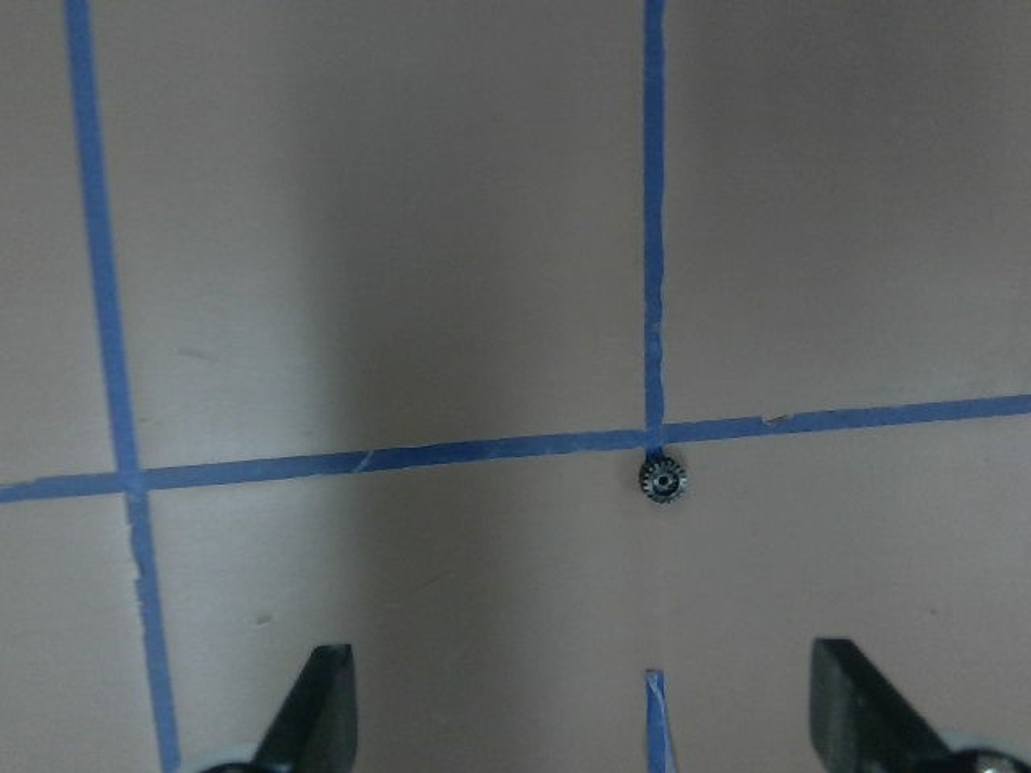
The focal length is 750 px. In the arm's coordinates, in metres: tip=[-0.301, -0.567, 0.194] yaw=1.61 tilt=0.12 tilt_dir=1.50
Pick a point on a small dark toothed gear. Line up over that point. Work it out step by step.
Small dark toothed gear: pixel (664, 475)
Where the gripper would land: (499, 458)
Error right in the picture ~ 0.081 m
Error up in the picture ~ -0.012 m
Picture right, in the arm's axes = (cos(yaw), sin(yaw)) = (cos(1.61), sin(1.61)) = (-0.039, 0.999)
Picture up, in the arm's axes = (-sin(yaw), cos(yaw)) = (-0.999, -0.039)
Move = error right * picture right + error up * picture up = 0.081 * (-0.039, 0.999) + (-0.012) * (-0.999, -0.039) = (0.009, 0.081) m
Target = tip + move = (-0.301, -0.567) + (0.009, 0.081) = (-0.292, -0.486) m
Length of the move = sqrt(0.009**2 + 0.081**2) = 0.081 m
Lined up before moving (within 0.02 m)? 0.081 >= 0.02, so no
